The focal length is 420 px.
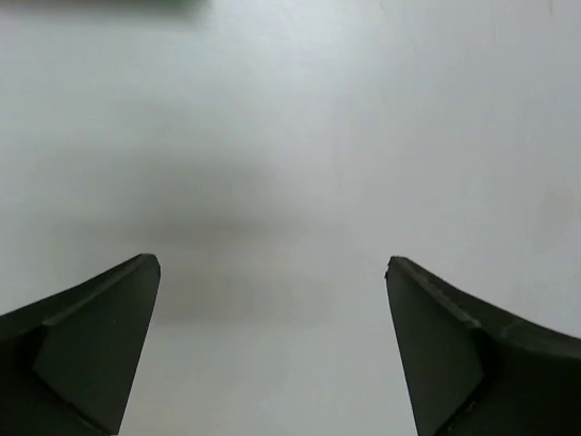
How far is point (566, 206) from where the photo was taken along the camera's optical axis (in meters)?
0.338

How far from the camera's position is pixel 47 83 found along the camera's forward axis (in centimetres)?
24.5

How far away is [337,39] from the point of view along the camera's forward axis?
0.267m

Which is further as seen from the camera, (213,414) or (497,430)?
(213,414)

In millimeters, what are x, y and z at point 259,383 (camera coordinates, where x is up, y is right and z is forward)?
(-134, -25, 337)

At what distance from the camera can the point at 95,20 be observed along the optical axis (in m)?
0.239

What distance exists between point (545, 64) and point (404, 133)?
114mm

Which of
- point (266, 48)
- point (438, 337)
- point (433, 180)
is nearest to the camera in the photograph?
point (438, 337)

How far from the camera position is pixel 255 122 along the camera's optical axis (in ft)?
0.899

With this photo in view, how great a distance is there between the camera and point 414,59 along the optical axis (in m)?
0.280

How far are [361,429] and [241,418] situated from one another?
11.0cm

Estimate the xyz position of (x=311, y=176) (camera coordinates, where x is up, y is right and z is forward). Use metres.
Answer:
(0.029, 0.014, 0.292)

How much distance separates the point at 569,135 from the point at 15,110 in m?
0.386

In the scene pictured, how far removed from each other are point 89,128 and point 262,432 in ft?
0.903

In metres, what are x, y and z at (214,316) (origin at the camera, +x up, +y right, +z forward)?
(-0.073, -0.057, 0.312)

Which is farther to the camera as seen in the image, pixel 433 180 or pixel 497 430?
pixel 433 180

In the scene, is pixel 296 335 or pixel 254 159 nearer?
pixel 254 159

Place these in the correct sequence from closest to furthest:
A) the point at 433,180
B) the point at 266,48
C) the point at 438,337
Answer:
the point at 438,337 → the point at 266,48 → the point at 433,180

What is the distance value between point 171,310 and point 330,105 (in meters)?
0.184

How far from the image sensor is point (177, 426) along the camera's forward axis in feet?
1.102

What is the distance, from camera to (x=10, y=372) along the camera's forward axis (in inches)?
2.80

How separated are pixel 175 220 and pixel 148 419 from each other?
0.552ft

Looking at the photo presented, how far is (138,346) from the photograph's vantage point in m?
0.132
